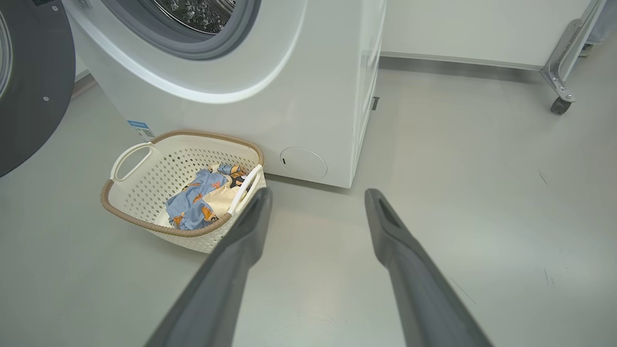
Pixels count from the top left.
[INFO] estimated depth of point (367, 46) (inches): 14
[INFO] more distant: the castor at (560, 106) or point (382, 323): castor at (560, 106)
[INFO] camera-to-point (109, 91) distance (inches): 20
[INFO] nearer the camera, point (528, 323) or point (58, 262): point (528, 323)
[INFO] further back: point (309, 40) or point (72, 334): point (72, 334)
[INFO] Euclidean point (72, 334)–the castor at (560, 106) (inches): 51
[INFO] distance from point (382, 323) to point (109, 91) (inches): 28
